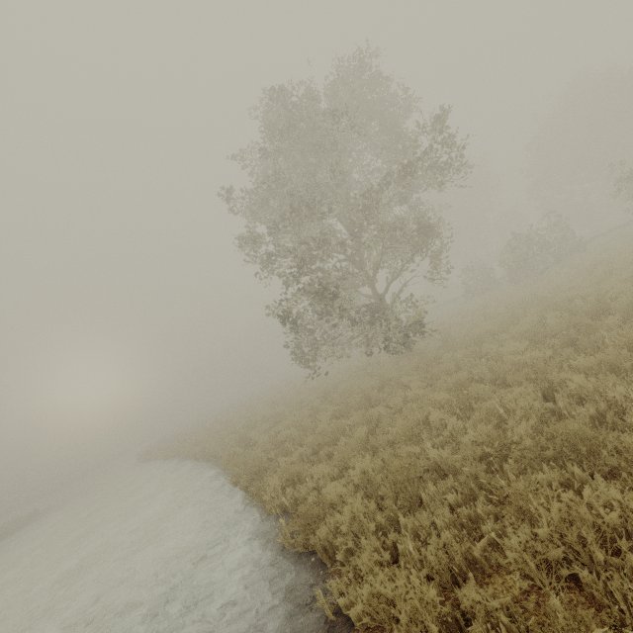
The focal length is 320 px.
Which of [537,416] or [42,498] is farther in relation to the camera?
[42,498]

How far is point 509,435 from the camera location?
15.7 ft

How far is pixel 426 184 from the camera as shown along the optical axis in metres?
12.8

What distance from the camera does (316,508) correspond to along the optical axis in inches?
197

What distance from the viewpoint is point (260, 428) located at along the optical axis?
618 inches

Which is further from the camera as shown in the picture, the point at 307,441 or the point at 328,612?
the point at 307,441

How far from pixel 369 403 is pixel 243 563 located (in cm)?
569

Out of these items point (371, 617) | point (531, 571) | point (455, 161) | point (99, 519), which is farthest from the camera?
point (99, 519)

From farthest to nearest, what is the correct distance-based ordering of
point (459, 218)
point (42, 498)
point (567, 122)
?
point (42, 498) → point (459, 218) → point (567, 122)

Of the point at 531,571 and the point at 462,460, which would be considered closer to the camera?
the point at 531,571

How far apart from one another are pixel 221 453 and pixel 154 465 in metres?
15.3

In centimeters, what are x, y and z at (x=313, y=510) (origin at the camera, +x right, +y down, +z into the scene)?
(-6, 323, 525)

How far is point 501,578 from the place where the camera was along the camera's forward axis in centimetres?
315

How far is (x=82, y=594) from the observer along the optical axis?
820 centimetres

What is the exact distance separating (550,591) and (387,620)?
1.57 m

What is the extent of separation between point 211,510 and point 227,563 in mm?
3652

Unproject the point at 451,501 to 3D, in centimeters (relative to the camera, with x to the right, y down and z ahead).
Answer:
(180, 247, 421)

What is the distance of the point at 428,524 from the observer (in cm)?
385

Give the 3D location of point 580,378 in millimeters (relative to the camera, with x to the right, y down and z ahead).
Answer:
(4128, 968, 4957)
